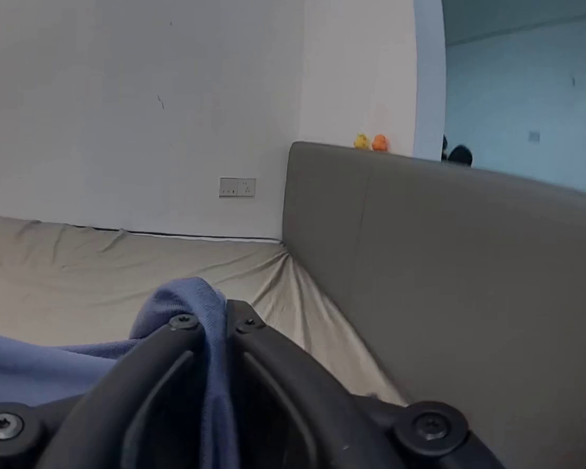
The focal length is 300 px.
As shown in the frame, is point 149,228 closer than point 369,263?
No

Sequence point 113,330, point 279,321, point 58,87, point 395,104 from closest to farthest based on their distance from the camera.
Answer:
1. point 113,330
2. point 395,104
3. point 279,321
4. point 58,87

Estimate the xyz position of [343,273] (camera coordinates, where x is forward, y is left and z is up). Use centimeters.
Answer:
(91.2, -15.3, -11.9)

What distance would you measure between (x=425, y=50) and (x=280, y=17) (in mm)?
902

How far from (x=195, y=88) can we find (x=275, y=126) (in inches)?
16.60

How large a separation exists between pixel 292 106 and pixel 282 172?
327 mm

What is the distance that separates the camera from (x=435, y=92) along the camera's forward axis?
0.676m

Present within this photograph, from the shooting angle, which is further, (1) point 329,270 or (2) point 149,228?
(2) point 149,228

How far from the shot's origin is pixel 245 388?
8.5cm

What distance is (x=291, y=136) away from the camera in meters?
1.404

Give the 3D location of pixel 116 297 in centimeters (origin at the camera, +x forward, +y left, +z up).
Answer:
(80.0, 52.5, -21.6)

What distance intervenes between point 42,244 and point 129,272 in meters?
0.457

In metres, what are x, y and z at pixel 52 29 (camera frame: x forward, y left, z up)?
(0.842, 1.106, 0.952)

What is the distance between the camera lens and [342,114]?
39.74 inches

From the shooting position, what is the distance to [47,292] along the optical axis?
2.303 ft

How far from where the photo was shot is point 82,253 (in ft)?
3.236

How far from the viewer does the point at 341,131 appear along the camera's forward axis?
1.030 m

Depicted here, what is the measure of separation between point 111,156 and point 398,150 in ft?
3.942

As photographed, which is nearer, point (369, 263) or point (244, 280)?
point (369, 263)

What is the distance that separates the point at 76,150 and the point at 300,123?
1104 mm

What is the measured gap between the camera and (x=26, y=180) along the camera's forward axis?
104.9cm

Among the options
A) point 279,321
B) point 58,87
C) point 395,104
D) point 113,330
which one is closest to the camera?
point 113,330

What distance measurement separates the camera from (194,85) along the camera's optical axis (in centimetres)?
118.2
